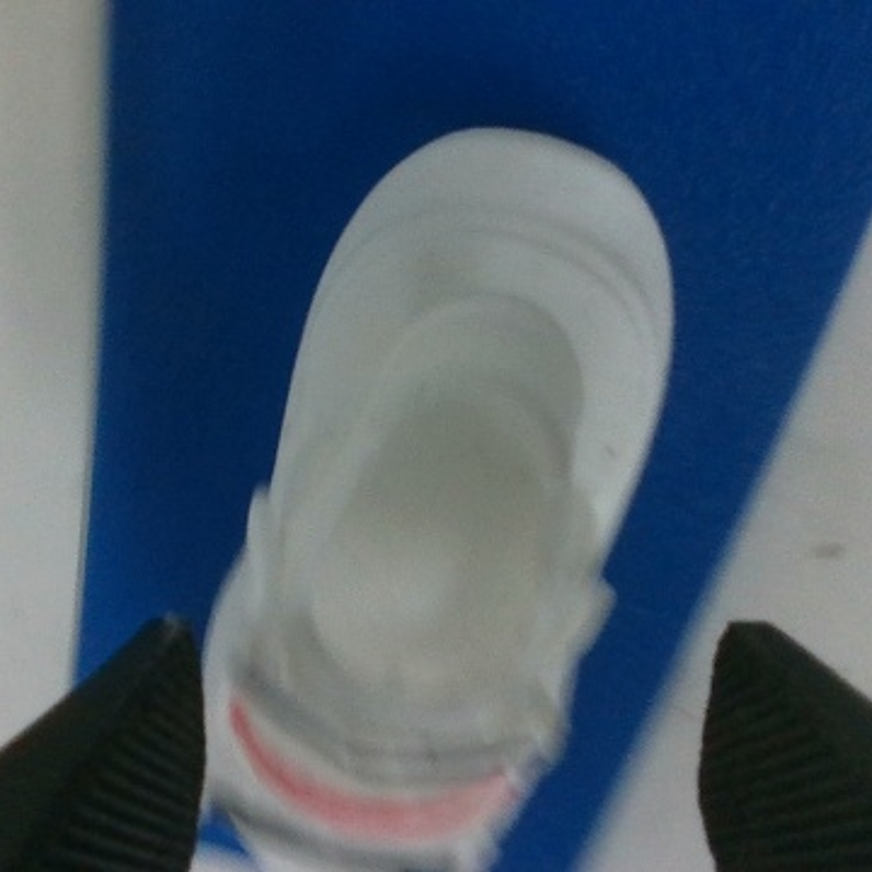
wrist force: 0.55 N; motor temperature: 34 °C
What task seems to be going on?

The gripper seems to be reaching down to pick up or place a shoe.

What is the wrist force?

The wrist force reads 0.55 N.

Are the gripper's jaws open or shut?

The gripper's jaws are open.

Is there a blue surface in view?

Yes, there is.

fingers to the shoe seen at <442, 582> how far

It's 0.051 meters.

